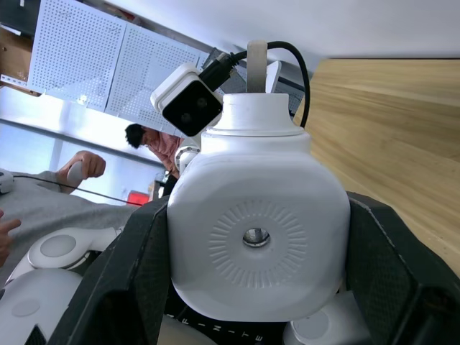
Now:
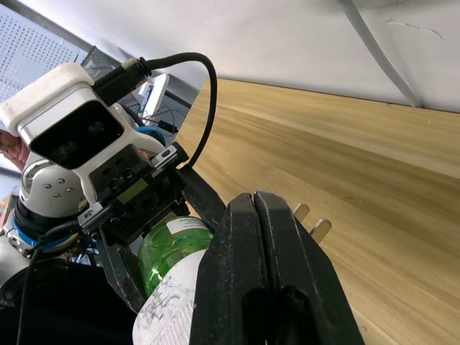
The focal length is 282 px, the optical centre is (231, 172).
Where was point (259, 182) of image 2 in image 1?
[379, 156]
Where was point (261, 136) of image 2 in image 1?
[380, 111]
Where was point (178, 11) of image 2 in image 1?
[294, 8]
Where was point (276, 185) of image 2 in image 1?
[397, 157]
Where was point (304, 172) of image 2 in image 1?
[428, 142]
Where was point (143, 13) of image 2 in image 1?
[261, 14]
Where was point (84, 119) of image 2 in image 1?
moved
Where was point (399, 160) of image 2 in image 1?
out of view
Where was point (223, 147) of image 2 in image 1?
[340, 125]
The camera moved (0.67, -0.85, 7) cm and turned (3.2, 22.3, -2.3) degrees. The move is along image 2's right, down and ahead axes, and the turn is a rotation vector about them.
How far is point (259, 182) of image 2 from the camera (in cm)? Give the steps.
Match in image 1: (379, 156)
Lens distortion: small
With the camera's turn undone = (379, 156) rotated by (-3.2, -22.3, 2.3) degrees = (258, 176)
Shift in y = 176 - 182 = -6 px, too small to triangulate
Depth by eye ≈ 40.2 cm
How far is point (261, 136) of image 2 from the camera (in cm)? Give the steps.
Match in image 1: (380, 111)
Lens distortion: small
With the camera's turn undone = (380, 111) rotated by (-3.2, -22.3, 2.3) degrees = (259, 137)
Shift in x = 259 - 261 = -2 px, too small to triangulate
Depth by eye ≈ 43.2 cm
